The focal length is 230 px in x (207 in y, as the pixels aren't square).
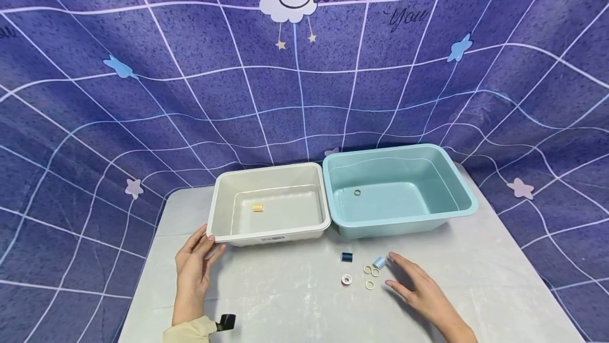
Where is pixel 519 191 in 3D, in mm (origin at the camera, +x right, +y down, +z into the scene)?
(530, 58, 575)

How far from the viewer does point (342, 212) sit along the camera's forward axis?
2.203 ft

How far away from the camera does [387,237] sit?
0.629 metres

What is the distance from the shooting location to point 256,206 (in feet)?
2.272

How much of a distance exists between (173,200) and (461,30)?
2.920 feet

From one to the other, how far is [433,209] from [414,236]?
0.104m

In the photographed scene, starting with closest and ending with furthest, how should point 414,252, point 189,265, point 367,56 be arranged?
point 367,56, point 189,265, point 414,252

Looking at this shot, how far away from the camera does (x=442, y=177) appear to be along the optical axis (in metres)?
0.585

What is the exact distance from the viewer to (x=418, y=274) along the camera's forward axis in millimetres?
474

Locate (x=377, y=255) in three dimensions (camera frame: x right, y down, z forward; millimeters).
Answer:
(174, 242, 587)

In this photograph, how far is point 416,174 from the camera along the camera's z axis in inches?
27.30

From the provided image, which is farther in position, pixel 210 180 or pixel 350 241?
pixel 210 180

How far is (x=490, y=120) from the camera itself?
22.19 inches

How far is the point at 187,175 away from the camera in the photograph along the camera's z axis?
2.362 feet

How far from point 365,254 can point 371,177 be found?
26.0cm

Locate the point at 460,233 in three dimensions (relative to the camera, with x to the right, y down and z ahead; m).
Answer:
(0.407, 0.185, 0.616)

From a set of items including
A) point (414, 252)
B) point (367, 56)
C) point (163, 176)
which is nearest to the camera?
point (367, 56)

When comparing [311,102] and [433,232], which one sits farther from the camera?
[433,232]

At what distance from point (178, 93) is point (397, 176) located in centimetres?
62.6

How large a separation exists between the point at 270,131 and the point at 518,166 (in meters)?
0.632

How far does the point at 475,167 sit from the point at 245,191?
72.0cm

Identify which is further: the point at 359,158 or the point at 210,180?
the point at 210,180

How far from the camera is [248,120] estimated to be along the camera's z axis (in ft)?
1.666
